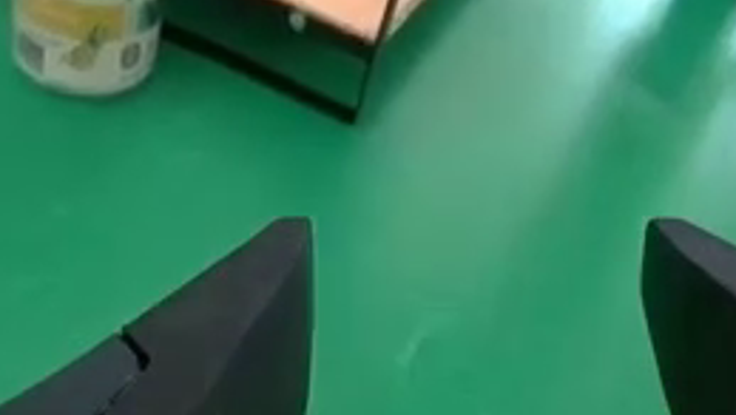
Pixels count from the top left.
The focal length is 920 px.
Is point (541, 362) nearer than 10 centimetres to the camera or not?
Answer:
no
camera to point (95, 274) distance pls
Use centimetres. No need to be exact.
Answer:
33
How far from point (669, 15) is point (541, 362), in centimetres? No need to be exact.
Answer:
33
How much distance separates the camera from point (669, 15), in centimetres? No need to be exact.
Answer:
59
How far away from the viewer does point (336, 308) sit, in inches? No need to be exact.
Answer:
13
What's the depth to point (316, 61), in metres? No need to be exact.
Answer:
0.42
